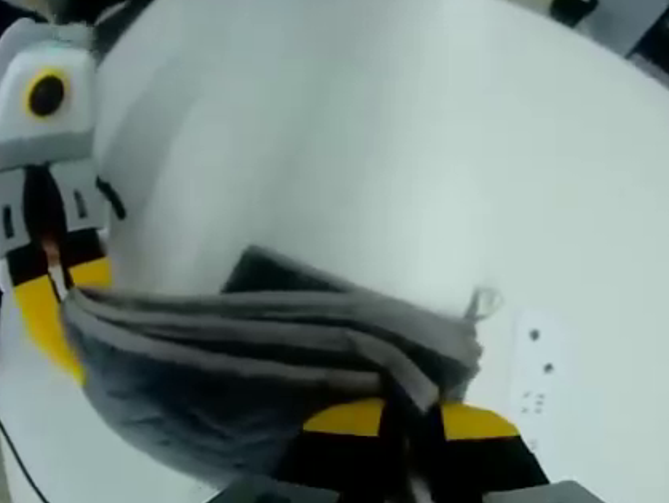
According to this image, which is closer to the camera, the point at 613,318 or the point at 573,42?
the point at 613,318

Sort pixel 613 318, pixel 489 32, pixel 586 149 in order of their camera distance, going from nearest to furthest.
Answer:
1. pixel 613 318
2. pixel 586 149
3. pixel 489 32

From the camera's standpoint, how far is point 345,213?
0.894 ft

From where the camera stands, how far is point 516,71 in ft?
1.04

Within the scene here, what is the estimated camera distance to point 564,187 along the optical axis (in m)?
0.28

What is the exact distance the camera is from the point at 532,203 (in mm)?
273

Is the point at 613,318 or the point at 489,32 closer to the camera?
the point at 613,318

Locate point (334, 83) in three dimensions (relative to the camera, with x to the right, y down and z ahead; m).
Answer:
(-0.006, -0.165, 0.309)

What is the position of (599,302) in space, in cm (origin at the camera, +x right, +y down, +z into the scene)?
(24.6, 5.1, 24.6)

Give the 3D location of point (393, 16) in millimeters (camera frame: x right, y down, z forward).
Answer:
(58, -287, 339)

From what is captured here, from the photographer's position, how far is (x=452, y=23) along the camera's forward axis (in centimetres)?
33.9

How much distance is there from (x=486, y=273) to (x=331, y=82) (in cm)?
23.4

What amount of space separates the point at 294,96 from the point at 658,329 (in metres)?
0.46

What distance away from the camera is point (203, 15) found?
34.7cm

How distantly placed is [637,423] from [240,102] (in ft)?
1.72

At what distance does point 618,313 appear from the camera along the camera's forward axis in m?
0.24

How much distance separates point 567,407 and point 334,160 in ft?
0.99

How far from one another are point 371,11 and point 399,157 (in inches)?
8.67

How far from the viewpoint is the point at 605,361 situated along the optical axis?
231 mm

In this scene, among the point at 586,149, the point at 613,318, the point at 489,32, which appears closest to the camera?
the point at 613,318

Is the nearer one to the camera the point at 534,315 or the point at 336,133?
the point at 534,315

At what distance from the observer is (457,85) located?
1.013ft

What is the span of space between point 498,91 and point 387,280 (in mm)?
243
